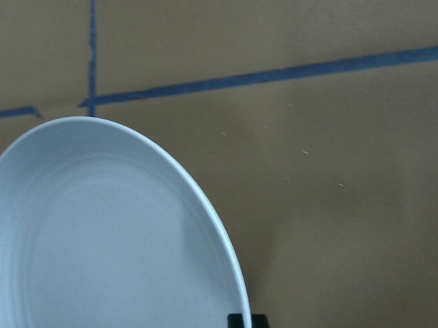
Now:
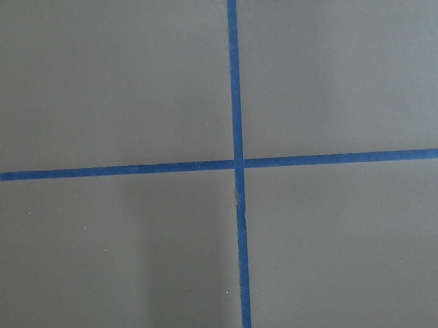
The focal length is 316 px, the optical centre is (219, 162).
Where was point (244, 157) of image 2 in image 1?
out of view
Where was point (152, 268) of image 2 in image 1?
[428, 214]
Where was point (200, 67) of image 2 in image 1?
out of view
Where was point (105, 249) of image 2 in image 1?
[343, 183]
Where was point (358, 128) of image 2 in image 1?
out of view
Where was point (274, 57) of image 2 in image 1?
out of view
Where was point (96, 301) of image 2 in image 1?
[328, 262]
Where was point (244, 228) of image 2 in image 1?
out of view
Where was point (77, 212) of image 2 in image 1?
[297, 129]
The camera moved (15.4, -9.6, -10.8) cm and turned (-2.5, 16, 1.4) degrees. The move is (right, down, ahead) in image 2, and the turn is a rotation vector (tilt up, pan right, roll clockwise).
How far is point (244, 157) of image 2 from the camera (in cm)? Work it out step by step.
In image 1: out of view, so can't triangulate
Estimated depth ~ 35.1 cm
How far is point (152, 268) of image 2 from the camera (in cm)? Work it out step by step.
In image 1: (428, 214)
Lens distortion: small
With the camera's turn undone = (428, 214) rotated by (2.5, -16, -1.4) degrees = (319, 191)
Shift in x = 319 - 152 = 167 px
Pixels from centre = 319 - 219 = 100 px
Depth = (focal length * move right - pixels from centre * move ahead) / shift = (316 * 15.4 - 100 * (-10.8)) / 167 = (4866.4 - (-1080)) / 167 = 5946.4 / 167 = 35.6 cm
